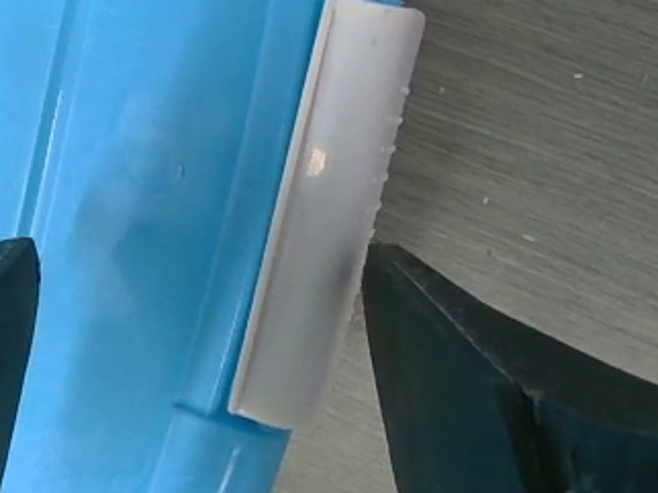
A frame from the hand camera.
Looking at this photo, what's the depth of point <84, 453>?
~166 mm.
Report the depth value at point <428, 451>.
~114 mm.
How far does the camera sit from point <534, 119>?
~319 mm.
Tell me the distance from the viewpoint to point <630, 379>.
~90 mm.
